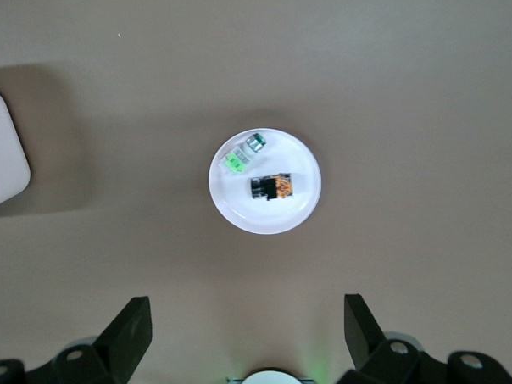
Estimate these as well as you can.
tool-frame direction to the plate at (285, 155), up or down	up
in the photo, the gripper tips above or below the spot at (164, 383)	above
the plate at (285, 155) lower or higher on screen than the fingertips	higher
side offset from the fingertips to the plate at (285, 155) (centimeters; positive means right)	4.1
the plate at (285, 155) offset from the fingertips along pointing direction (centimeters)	38.5
